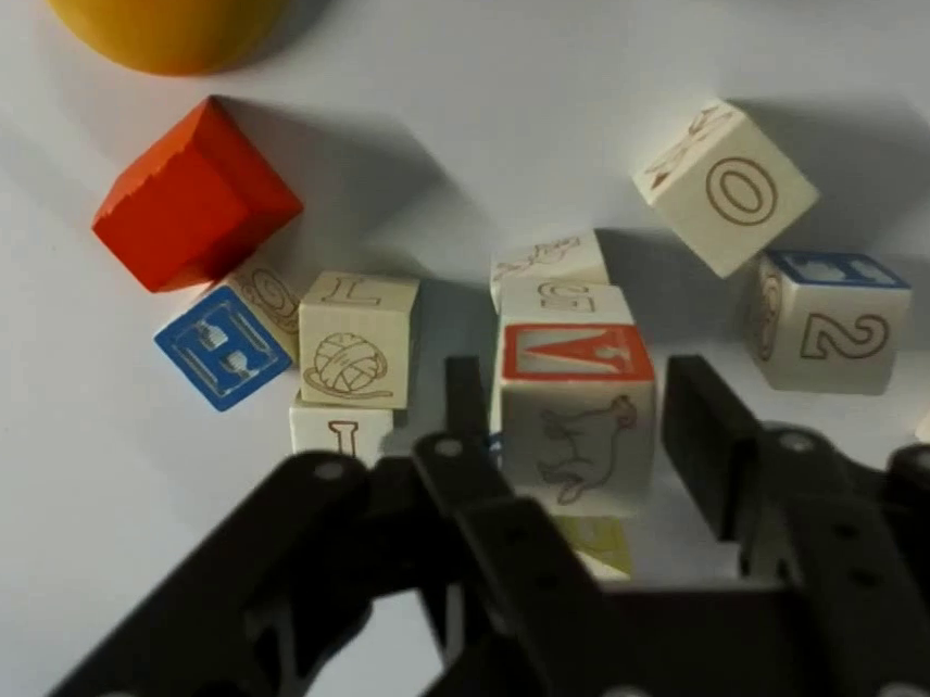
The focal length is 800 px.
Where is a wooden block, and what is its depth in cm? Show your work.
Pixel: (725, 188)
Opposite edges: (679, 141), (773, 239)
Size in pixels = √((773 − 679)² + (239 − 141)²) = 136 px
Physical size ≈ 3.4 cm
Distance = focal length × physical size / size in pixels = 800 × 3.4 / 136 = 20.0 cm
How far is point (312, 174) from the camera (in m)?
0.233
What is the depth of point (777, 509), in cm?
10.4
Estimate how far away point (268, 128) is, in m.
0.229
